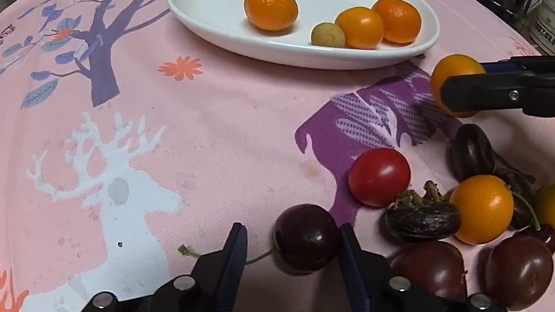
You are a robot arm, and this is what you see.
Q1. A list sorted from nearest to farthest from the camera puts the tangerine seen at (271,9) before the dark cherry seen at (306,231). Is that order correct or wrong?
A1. wrong

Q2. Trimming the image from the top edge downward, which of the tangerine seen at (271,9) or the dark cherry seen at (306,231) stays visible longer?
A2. the dark cherry

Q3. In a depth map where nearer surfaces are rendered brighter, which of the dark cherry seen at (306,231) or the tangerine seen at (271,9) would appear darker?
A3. the tangerine

